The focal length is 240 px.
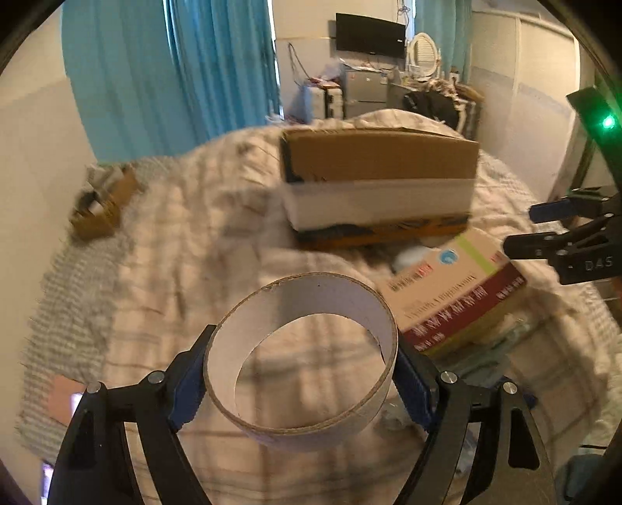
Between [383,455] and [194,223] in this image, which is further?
[194,223]

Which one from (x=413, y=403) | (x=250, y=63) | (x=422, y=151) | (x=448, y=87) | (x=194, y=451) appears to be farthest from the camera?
(x=250, y=63)

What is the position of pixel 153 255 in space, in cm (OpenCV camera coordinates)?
(-26.1, -1.7, 36.4)

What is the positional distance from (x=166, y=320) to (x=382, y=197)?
0.293m

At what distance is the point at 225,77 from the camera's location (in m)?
1.677

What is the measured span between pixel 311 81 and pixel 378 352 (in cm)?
230.9

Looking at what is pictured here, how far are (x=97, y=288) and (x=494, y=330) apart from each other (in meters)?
0.605

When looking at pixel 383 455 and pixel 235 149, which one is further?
pixel 235 149

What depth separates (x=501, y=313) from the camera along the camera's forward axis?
0.126 metres

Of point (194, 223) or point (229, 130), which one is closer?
point (194, 223)

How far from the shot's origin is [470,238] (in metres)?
0.164

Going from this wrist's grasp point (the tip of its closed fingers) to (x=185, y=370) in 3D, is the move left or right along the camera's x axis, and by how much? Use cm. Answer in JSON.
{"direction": "left", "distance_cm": 4.3}

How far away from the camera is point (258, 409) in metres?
0.138

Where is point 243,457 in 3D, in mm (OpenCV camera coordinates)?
(-39, 128, 117)

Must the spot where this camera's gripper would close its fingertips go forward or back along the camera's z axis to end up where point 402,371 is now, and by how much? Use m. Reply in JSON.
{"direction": "back", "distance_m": 0.048}

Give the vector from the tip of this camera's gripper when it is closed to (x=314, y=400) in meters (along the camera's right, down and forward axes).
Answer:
(0.008, 0.055, 0.010)

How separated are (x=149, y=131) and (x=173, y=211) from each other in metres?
1.275

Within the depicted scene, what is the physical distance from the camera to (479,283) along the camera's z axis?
0.136 m

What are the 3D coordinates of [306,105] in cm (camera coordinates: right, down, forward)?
(3.9, -148.7, 186.5)

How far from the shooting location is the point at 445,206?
0.221 metres

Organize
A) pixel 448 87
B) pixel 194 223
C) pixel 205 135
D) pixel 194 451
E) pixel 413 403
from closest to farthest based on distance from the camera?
1. pixel 413 403
2. pixel 194 451
3. pixel 194 223
4. pixel 448 87
5. pixel 205 135

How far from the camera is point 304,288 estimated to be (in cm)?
12.4

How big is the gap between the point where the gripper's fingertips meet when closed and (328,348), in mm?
48

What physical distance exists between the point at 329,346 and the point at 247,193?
0.255 m

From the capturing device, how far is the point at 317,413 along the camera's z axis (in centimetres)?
13.4

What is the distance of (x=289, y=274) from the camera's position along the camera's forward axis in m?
0.210

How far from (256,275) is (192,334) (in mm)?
96
